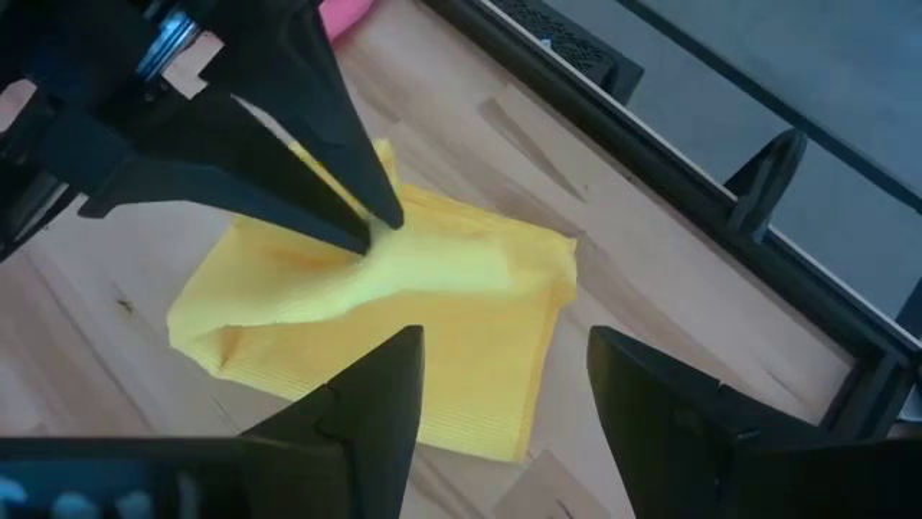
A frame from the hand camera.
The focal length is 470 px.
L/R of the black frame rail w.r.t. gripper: Right
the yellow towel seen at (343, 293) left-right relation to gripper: Left
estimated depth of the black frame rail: 12.0 inches
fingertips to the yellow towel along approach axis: 2.3 inches
